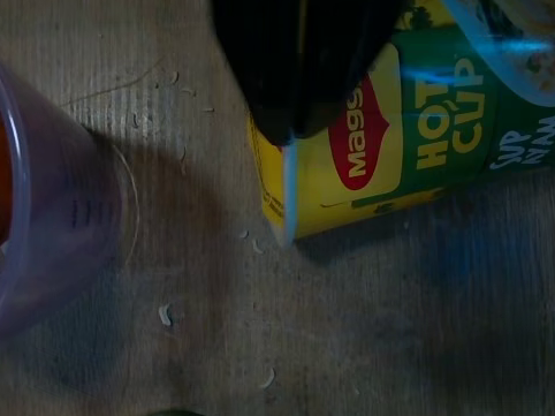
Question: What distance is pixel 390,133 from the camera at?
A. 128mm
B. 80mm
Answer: A. 128mm

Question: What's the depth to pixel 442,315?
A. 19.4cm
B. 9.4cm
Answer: A. 19.4cm

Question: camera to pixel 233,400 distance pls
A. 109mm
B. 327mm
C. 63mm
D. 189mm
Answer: D. 189mm

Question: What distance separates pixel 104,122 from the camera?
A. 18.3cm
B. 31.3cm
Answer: A. 18.3cm

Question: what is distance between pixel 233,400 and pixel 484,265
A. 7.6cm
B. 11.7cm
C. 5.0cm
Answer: B. 11.7cm

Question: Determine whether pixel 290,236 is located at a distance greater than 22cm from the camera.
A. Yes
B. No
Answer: B. No

